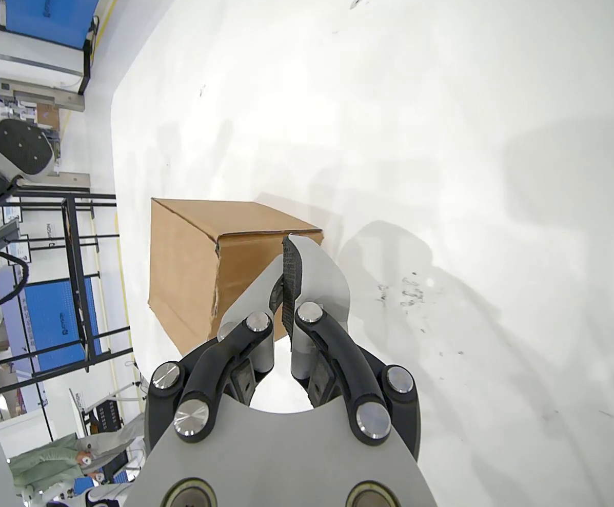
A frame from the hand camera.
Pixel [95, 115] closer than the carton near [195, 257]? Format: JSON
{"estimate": false}
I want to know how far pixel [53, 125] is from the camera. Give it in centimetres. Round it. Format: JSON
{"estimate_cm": 312}
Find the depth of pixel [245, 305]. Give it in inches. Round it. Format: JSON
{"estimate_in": 4}
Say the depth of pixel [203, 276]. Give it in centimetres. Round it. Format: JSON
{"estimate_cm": 12}
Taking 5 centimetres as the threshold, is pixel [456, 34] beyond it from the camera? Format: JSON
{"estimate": true}
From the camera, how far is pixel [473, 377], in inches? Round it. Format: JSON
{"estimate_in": 5}
